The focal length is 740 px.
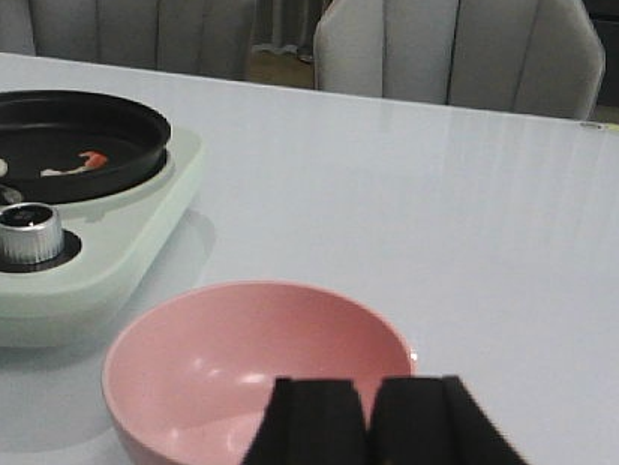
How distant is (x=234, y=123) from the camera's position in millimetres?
785

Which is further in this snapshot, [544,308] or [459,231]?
[459,231]

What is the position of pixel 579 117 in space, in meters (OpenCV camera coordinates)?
(0.440, -0.187, 1.185)

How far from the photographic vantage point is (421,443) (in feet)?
0.31

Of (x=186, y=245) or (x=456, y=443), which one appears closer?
(x=456, y=443)

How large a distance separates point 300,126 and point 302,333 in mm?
449

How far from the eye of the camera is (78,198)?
452 mm

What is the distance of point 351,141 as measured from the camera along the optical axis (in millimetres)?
764

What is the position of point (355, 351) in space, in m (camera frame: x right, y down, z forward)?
(0.024, 0.061, 0.374)

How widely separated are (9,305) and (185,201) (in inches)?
6.40

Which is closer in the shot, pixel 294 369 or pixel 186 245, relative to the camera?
pixel 294 369

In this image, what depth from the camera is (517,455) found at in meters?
0.09

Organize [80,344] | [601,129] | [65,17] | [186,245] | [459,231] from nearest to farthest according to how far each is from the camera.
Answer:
1. [80,344]
2. [186,245]
3. [459,231]
4. [601,129]
5. [65,17]

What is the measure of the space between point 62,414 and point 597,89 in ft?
3.43

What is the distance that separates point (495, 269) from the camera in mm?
539

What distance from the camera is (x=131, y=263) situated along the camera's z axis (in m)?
0.41

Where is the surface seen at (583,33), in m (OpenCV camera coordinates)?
(0.446, -0.323, 1.182)

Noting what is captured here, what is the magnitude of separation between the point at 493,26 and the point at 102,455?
1.11 meters

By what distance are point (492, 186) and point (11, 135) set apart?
408 millimetres

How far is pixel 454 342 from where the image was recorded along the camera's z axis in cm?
45.4

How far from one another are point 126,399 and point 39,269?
10.3 centimetres

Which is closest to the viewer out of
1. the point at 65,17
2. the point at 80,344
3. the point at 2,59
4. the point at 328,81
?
the point at 80,344

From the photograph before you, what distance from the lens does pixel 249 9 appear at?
4.890 feet
